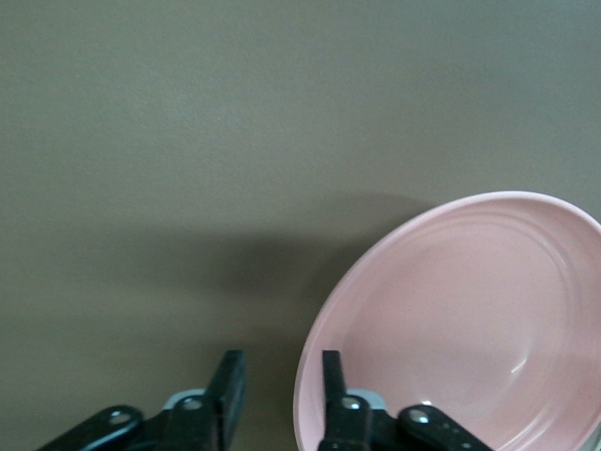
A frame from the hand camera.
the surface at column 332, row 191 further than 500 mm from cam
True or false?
False.
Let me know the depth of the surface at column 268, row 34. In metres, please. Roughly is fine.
0.20 m.
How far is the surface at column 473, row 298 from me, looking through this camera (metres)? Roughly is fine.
0.22 m.
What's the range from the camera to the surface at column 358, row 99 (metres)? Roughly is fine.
0.21 m.
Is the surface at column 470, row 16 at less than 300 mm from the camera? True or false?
True.
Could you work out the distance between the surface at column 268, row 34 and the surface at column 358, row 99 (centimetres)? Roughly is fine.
6 cm.
